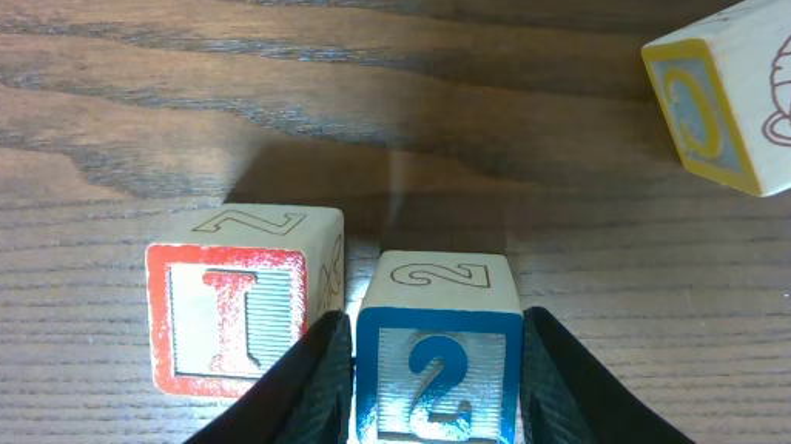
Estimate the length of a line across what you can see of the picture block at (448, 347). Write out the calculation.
True size ≈ 2.8 cm
Opposite edges: (358, 346), (520, 348)
Size in the image = √((520 - 358)² + (348 - 346)²) = 162 px
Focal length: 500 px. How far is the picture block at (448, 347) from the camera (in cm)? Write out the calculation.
Distance = focal length · true size / size in the image = 500 · 2.8 / 162 = 8.6 cm
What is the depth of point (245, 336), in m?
0.090
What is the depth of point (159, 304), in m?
0.090
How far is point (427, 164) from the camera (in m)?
0.114
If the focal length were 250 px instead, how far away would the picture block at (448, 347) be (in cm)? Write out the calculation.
Distance = focal length · true size / size in the image = 250 · 2.8 / 162 = 4.3 cm
